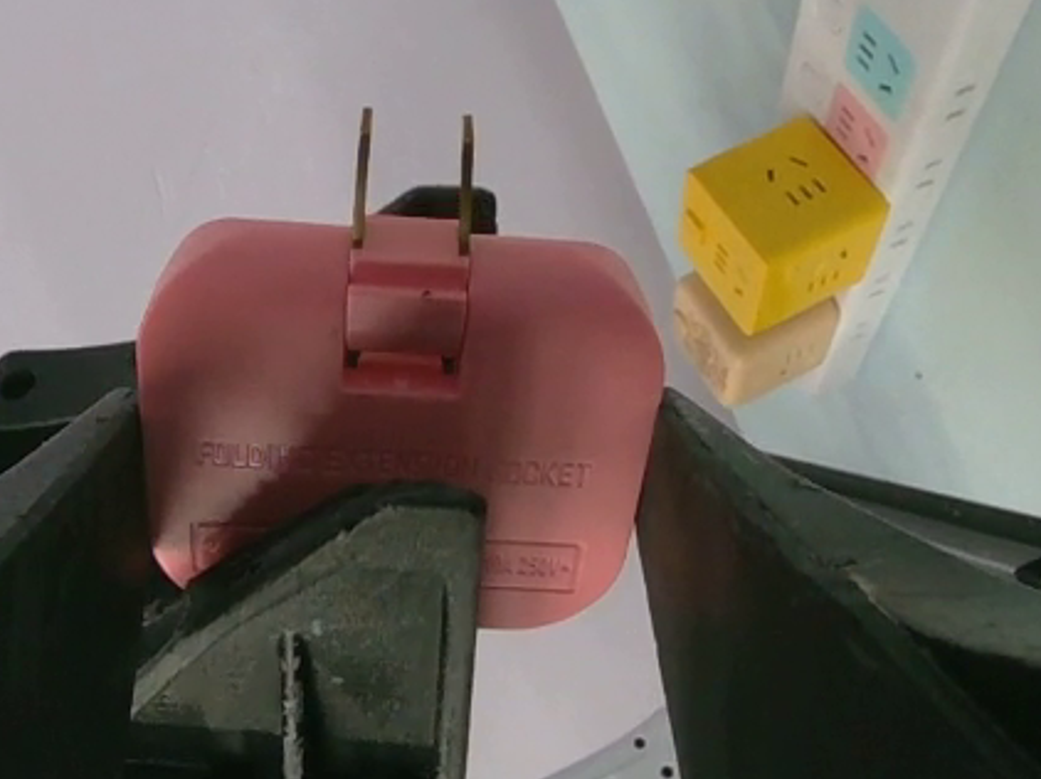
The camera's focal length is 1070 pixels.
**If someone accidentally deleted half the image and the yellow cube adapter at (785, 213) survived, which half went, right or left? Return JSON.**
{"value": "left"}

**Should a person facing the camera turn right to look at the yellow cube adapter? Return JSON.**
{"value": "no"}

